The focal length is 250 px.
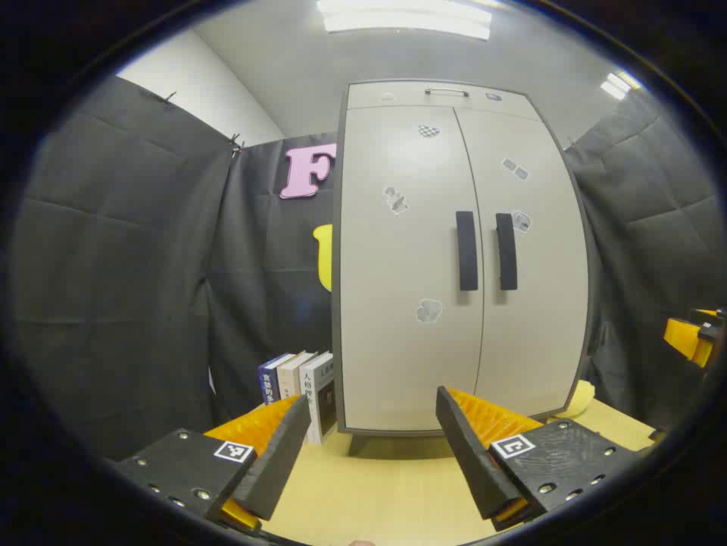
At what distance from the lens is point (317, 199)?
1062 millimetres

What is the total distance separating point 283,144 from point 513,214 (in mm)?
1272

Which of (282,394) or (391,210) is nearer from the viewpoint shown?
(391,210)

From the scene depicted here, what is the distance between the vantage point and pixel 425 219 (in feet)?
1.46

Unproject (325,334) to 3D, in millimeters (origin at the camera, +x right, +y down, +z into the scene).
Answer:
(-164, 296, 996)

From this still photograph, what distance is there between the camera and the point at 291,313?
3.329ft

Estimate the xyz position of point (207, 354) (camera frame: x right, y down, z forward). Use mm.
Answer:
(-728, 427, 899)

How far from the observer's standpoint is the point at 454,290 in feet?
1.40

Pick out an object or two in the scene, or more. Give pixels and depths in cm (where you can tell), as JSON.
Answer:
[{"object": "shoe cabinet", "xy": [460, 258], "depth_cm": 39.7}, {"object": "wooden table", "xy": [377, 492]}]

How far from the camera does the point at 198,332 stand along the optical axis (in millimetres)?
865

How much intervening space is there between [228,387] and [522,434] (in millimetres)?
1322

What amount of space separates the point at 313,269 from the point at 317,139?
0.82 meters

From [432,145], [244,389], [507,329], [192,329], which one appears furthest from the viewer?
[244,389]

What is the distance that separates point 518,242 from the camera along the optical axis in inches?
15.87

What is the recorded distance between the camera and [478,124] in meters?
0.43

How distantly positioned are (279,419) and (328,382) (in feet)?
1.84

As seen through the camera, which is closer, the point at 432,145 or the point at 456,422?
the point at 456,422

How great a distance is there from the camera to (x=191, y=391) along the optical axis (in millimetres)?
746
